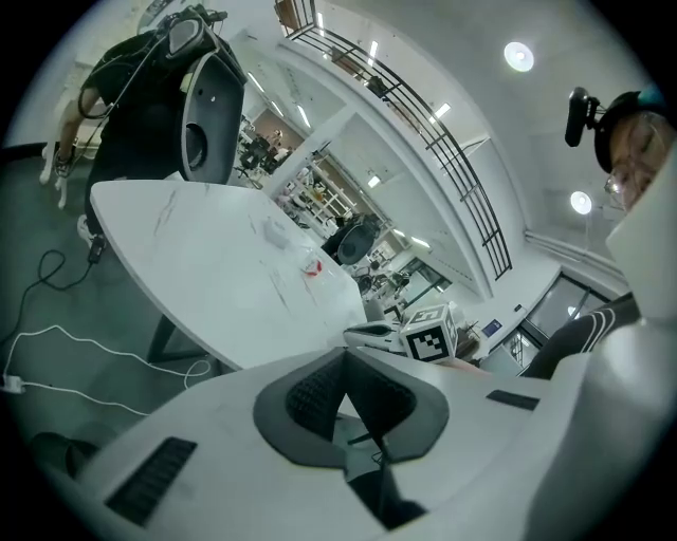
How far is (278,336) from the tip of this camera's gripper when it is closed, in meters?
0.17

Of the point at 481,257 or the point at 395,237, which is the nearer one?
the point at 481,257

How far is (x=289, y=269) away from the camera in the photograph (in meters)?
0.41

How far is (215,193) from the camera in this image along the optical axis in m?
0.34

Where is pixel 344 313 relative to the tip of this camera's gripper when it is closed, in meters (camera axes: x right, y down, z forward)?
(0.001, 0.087, 0.384)

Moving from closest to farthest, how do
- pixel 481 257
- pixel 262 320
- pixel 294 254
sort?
pixel 262 320, pixel 294 254, pixel 481 257

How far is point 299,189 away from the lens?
287.2 cm

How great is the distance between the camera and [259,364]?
0.17 m

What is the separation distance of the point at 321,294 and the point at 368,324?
0.19 metres

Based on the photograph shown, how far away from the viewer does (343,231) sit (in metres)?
1.83

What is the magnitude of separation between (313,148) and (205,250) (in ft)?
9.32

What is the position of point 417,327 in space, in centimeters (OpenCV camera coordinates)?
(10.5, 8.1, 20.4)

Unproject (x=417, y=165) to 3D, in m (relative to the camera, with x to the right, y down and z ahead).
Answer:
(1.323, -1.816, 2.370)

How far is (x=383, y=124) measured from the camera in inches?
83.55

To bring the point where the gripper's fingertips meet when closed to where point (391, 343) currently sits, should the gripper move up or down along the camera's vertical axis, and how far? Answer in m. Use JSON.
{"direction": "down", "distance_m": 0.070}

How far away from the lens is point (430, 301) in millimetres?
4602

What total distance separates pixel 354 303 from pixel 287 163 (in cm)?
273.9

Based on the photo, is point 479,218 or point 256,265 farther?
point 479,218

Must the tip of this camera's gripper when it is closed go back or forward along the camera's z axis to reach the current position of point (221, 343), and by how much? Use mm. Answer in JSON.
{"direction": "forward", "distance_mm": 42}

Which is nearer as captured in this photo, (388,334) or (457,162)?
(388,334)

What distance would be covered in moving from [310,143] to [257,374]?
120.89 inches

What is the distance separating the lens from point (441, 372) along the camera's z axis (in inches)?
2.51

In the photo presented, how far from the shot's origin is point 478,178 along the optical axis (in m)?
2.58

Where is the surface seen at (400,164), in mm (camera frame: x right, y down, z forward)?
(1111, -1986, 2626)

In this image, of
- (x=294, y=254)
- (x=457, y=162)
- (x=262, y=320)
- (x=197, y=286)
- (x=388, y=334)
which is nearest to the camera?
(x=197, y=286)

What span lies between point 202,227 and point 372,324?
0.38 meters
